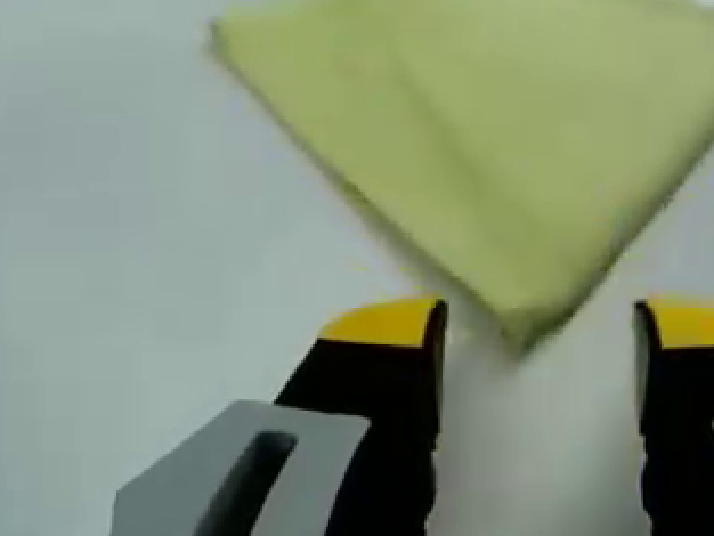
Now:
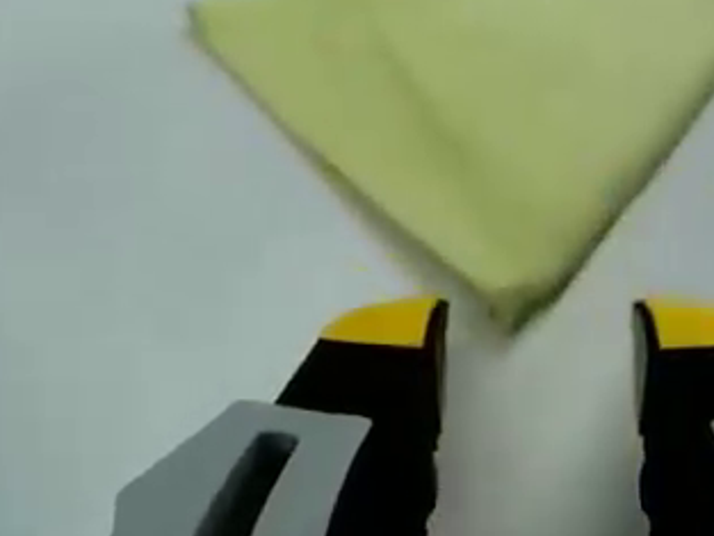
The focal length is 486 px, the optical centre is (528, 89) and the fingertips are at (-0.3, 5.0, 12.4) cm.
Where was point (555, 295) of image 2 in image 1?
[565, 318]
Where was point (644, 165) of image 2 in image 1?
[655, 194]
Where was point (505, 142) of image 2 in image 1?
[517, 170]
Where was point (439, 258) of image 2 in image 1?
[453, 278]
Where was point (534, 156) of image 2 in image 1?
[546, 184]
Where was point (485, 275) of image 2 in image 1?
[497, 296]
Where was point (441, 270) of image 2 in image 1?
[454, 289]
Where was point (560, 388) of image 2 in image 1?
[565, 405]
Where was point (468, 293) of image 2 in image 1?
[481, 312]
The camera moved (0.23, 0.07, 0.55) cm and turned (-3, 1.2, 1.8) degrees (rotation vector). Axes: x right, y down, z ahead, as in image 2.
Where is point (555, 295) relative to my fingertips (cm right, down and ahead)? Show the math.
In image 1: (565, 318)
Lens distortion: too large to triangulate
Depth by eye ≈ 15.7 cm
Right of the camera ≈ 0.9 cm
Down from the camera ≈ 7.1 cm
Offset = (right, down, depth) - fingertips = (0.9, 7.1, 15.7) - (-0.3, 5.0, 12.4) = (1.2, 2.1, 3.3) cm
Would closing now pinch that exact spot? no
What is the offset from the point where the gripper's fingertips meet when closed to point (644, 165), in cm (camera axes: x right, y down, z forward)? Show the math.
In image 1: (655, 194)
Lens distortion: small
With the camera's turn undone = (655, 194) rotated by (3, -1.2, -1.8) degrees = (646, 163)
Shift in x = 646 - 644 = 2 px, too small to triangulate
Depth by eye ≈ 21.1 cm
Right of the camera ≈ 5.2 cm
Down from the camera ≈ 3.4 cm
Offset = (right, down, depth) - fingertips = (5.2, 3.4, 21.1) - (-0.3, 5.0, 12.4) = (5.5, -1.6, 8.7) cm
Would closing now pinch that exact spot? no
